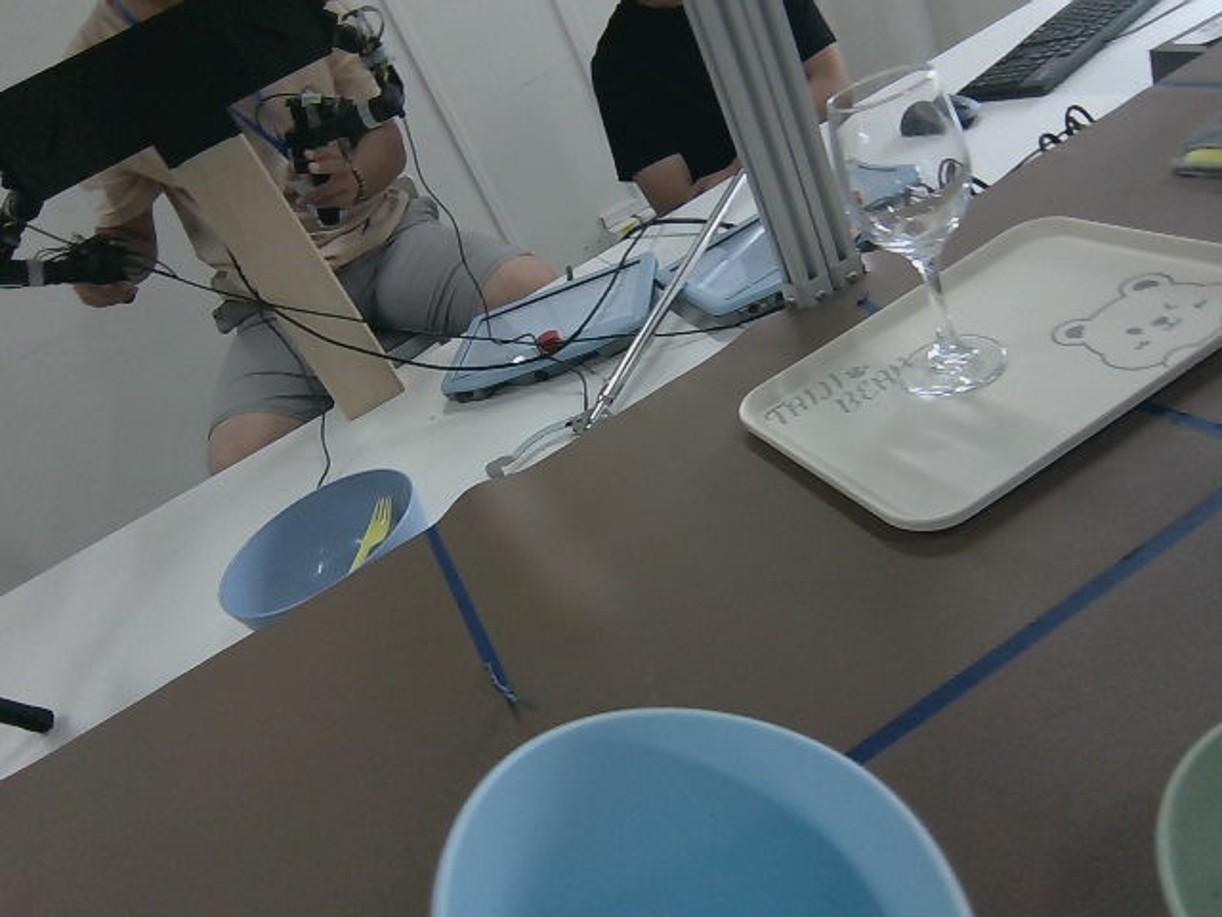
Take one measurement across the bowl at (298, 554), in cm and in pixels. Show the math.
Actual size: about 19.4 cm
Edge pixels: (220, 600), (412, 484)
Size in the image = sqrt((412 - 220)^2 + (600 - 484)^2) = 224 px
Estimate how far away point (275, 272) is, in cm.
116.7
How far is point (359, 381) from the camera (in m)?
1.250
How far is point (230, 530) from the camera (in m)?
1.135
